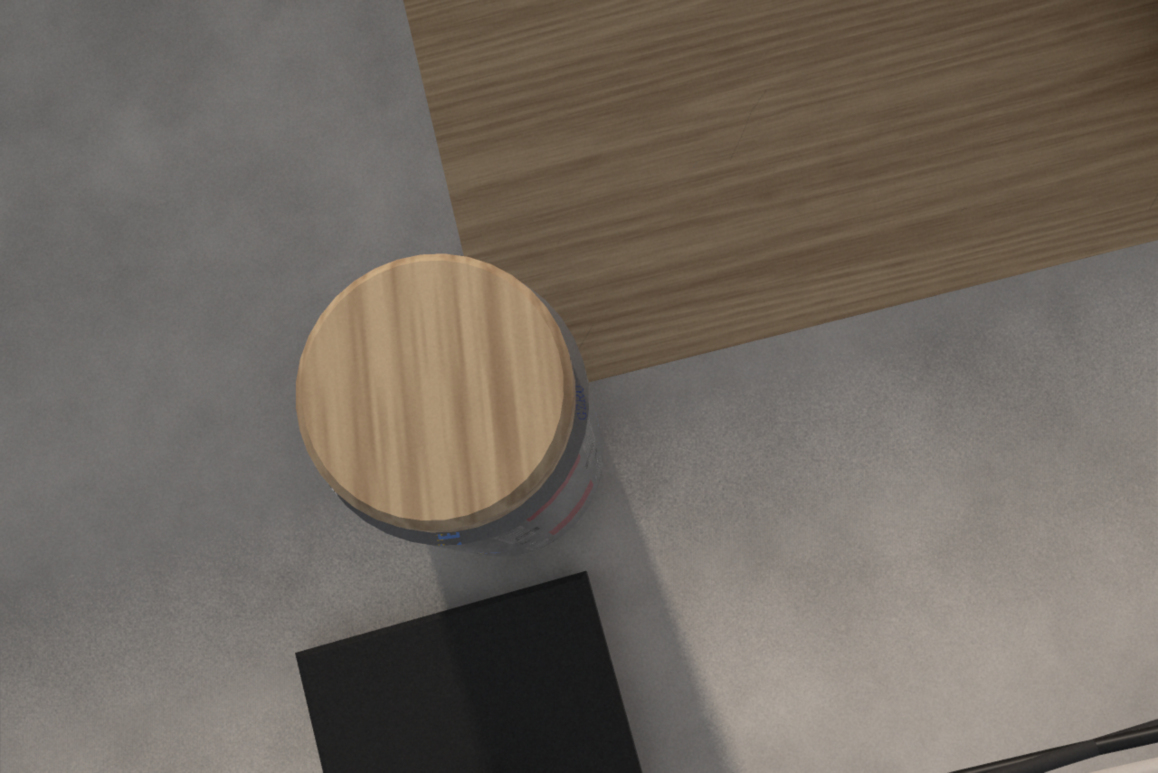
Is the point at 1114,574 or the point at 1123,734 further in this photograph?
the point at 1114,574

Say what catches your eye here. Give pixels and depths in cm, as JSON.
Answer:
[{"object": "jar", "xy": [450, 407], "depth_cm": 26.5}]

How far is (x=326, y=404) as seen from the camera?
0.267 m

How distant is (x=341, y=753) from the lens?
38.2cm

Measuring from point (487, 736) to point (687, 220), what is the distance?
0.178m

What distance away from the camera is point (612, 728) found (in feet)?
1.244

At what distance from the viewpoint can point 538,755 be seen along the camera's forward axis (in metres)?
0.379

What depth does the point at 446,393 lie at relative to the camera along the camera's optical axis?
26.6 centimetres

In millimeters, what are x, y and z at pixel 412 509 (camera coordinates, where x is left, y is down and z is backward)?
(35, 26, -262)

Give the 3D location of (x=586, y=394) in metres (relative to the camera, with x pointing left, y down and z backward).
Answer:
(-0.002, 0.002, -0.284)

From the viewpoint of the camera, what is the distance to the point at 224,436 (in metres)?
0.414

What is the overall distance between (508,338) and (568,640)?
0.147m

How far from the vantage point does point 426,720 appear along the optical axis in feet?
1.254

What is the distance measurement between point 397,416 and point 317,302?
0.165 metres

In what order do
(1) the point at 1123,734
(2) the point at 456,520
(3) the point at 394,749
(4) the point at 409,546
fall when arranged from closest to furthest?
(1) the point at 1123,734 → (2) the point at 456,520 → (3) the point at 394,749 → (4) the point at 409,546

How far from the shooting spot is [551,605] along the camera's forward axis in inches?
15.18

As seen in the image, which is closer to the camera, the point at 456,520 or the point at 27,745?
the point at 456,520

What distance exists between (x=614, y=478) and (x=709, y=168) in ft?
0.356
